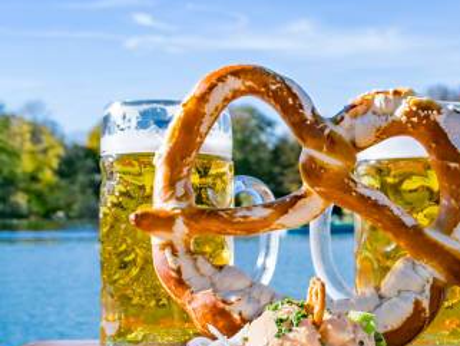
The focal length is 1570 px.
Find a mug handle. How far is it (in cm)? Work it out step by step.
Location: (265, 237)
Endpoints: (251, 177), (270, 280)
Apparent span = sqrt((270 - 251)**2 + (280 - 177)**2) = 105 px
True span ~ 8.5 cm
Depth = focal length * true span / apparent span = 1570 * 8.5 / 105 = 127.1 cm
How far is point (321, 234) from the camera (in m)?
1.24
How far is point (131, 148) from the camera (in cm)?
127.7
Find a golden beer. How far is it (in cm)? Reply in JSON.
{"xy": [132, 247], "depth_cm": 127.4}
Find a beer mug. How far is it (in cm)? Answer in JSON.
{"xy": [383, 251], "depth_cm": 126.6}
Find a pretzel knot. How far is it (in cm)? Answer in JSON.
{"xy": [315, 194], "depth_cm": 117.1}
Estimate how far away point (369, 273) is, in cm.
128.0
